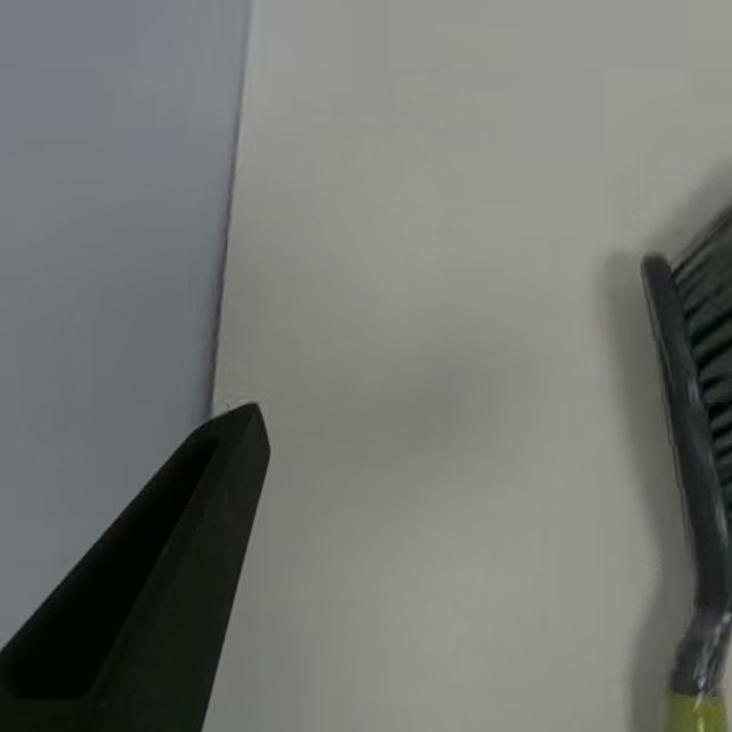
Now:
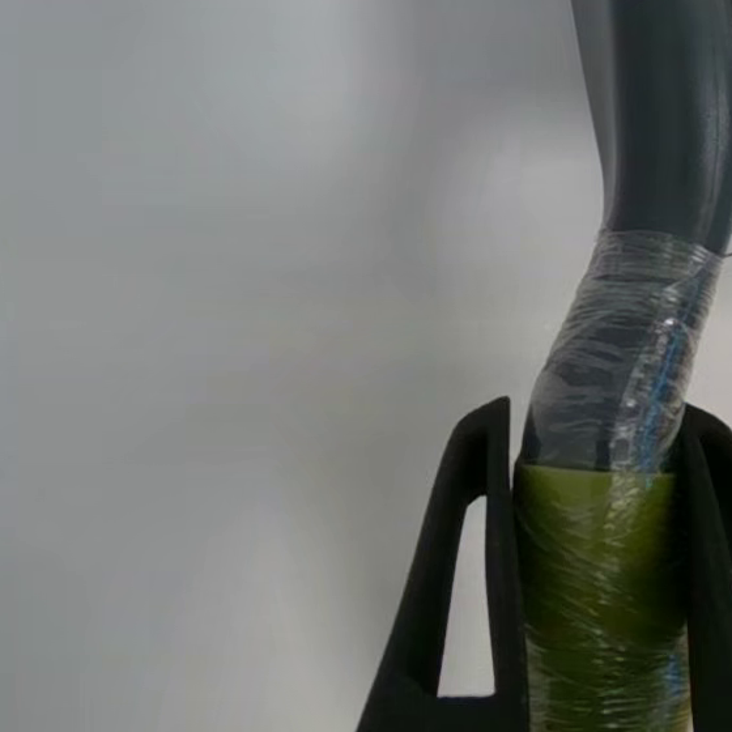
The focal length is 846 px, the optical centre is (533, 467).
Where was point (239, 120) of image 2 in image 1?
[469, 377]
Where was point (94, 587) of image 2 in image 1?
[351, 668]
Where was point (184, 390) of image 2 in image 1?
[422, 539]
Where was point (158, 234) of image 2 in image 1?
[414, 443]
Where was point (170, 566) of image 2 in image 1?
[403, 655]
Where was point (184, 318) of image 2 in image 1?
[426, 494]
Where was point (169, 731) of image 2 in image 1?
out of view
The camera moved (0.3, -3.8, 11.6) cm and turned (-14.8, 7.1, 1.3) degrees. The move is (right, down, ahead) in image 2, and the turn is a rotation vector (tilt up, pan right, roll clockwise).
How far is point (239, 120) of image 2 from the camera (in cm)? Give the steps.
In image 1: (469, 377)
Lens distortion: small
Corrected for the turn = (469, 377) rotated by (14.8, -7.1, -1.3) degrees = (349, 143)
Shift in x = 349 − 239 = 110 px
Pixels from centre = 349 − 533 = -184 px
Depth = (focal length × move right − pixels from centre × move ahead) / shift = (846 × 0.3 − (-184) × 11.6) / 110 = (253.8 − (-2134.4)) / 110 = 2388.2 / 110 = 21.7 cm
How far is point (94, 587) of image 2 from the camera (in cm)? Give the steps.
In image 1: (351, 668)
Lens distortion: small
Corrected for the turn = (351, 668) rotated by (14.8, -7.1, -1.3) degrees = (246, 454)
Shift in x = 246 − 94 = 152 px
Pixels from centre = 246 − 533 = -287 px
Depth = (focal length × move right − pixels from centre × move ahead) / shift = (846 × 0.3 − (-287) × 11.6) / 152 = (253.8 − (-3329.2)) / 152 = 3583 / 152 = 23.6 cm
